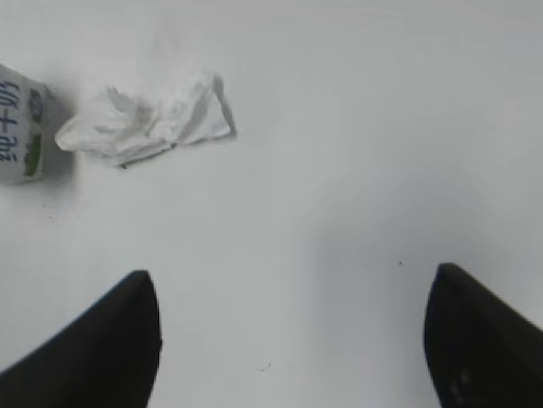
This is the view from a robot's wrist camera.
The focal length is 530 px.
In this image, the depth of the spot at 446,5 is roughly 36.8cm.
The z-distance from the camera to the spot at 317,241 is 36.6cm.
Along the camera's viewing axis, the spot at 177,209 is 36.0cm out.
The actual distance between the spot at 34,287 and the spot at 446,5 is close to 33.9cm.
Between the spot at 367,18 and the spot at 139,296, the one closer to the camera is the spot at 139,296.
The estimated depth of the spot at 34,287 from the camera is 35.5cm.
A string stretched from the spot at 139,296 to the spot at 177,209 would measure 25.6cm.
